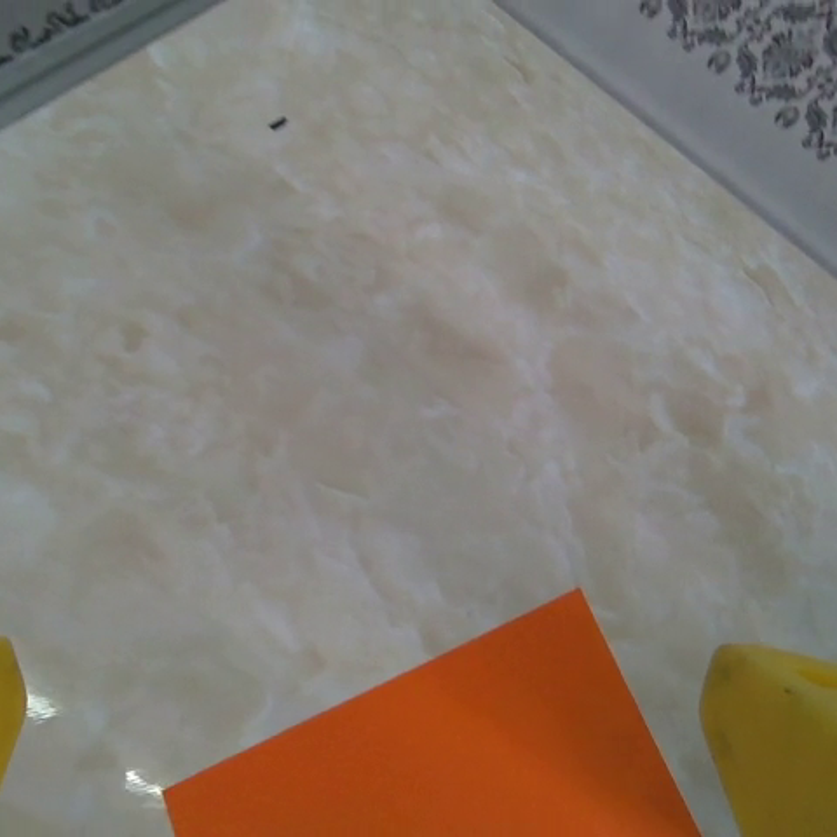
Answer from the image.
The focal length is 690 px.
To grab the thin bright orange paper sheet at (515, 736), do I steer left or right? Right.
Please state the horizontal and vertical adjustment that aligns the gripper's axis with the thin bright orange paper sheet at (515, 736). 6.0 centimeters right; 15.7 centimeters down.
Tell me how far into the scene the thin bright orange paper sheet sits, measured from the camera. 26.9 centimeters.
